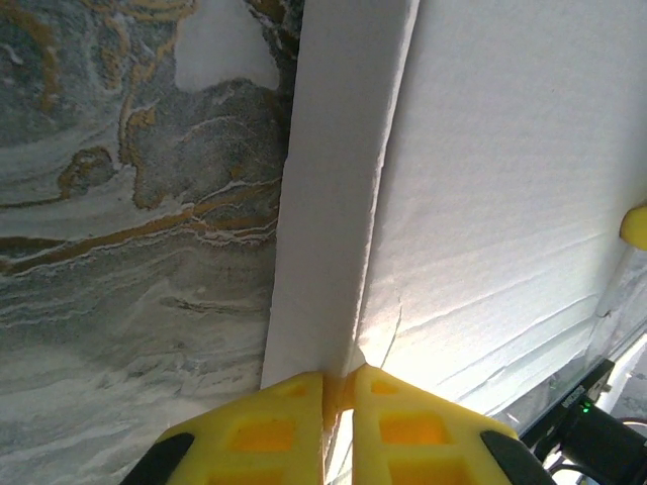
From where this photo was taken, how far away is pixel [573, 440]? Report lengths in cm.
38.9
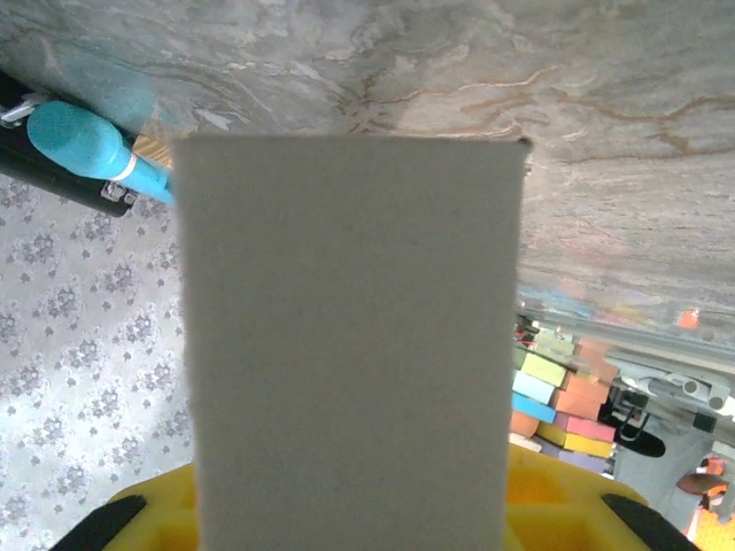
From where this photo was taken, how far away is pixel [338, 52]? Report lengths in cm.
11.5
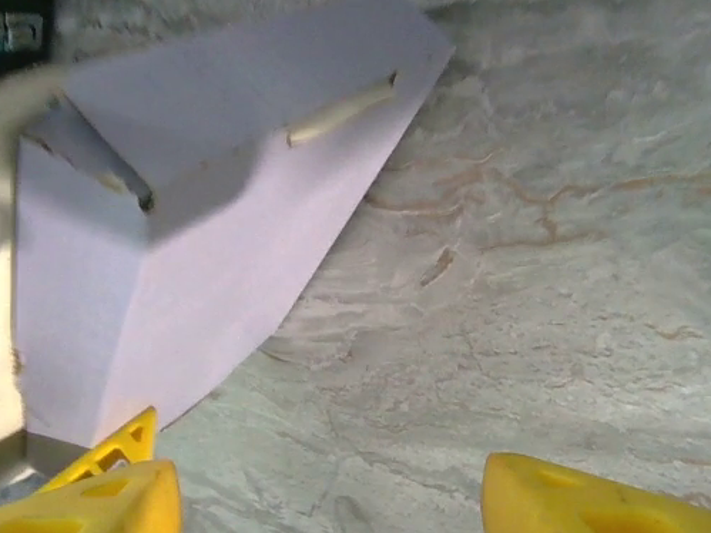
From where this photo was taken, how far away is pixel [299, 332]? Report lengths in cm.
31.3
